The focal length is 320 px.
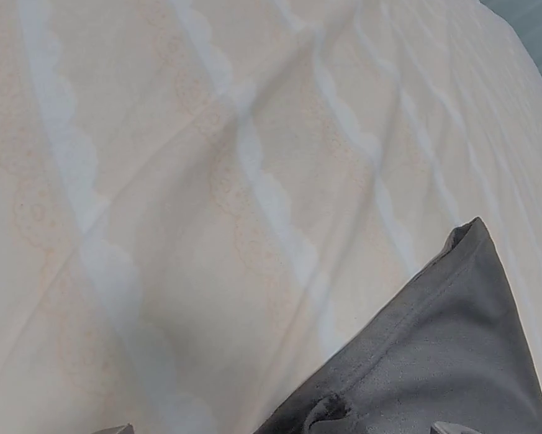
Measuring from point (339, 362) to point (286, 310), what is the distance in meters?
0.036

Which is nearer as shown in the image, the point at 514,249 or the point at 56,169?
the point at 56,169

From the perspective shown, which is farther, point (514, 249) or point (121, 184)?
point (514, 249)

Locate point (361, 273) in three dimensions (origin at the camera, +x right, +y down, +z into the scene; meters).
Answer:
(0.047, 0.028, 0.161)

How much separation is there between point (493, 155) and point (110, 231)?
370 millimetres

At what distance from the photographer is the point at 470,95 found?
1.102 feet

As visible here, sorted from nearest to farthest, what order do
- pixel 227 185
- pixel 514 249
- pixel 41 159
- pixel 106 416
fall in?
pixel 106 416
pixel 41 159
pixel 227 185
pixel 514 249

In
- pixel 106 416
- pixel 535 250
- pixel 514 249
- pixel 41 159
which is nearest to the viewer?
pixel 106 416

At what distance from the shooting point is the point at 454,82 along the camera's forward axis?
0.319 metres

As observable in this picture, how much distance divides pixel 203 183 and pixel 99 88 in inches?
2.45

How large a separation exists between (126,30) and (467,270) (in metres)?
0.242

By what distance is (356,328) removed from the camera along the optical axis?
0.486ft

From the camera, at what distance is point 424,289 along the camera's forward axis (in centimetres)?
17.5

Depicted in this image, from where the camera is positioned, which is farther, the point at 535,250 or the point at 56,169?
the point at 535,250

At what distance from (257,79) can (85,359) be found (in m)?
0.148

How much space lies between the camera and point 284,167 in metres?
0.158

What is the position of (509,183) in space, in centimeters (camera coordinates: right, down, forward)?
(26.6, -4.7, 31.3)

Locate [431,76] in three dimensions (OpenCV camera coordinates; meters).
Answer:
(0.156, -0.145, 0.292)

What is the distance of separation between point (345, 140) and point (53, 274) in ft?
0.531

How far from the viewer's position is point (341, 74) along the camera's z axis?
211 mm

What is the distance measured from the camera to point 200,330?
0.113 metres

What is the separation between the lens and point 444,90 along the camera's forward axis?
297 millimetres

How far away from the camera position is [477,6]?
0.695 meters
